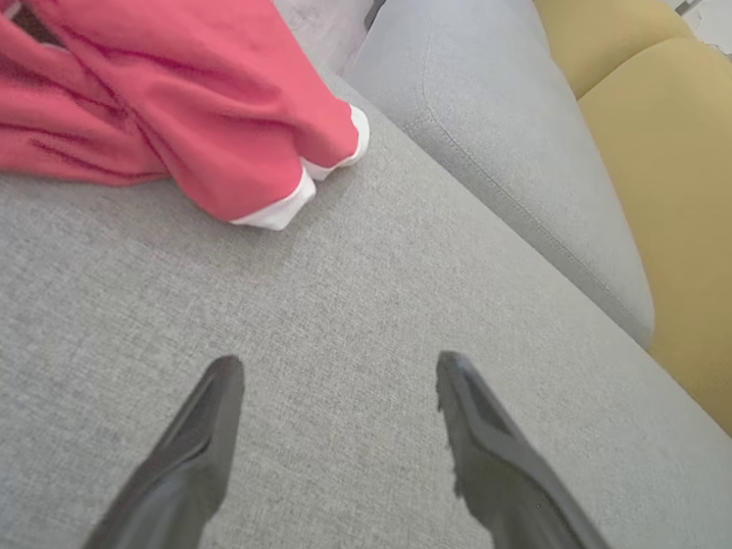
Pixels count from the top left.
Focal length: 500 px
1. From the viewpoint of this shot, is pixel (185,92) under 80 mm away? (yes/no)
no
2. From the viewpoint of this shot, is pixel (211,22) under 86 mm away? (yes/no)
no
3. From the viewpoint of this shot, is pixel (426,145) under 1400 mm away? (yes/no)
yes
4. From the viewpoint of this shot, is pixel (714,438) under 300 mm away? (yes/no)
no
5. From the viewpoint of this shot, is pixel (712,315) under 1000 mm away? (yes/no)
yes
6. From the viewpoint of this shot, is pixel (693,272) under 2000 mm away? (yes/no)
yes
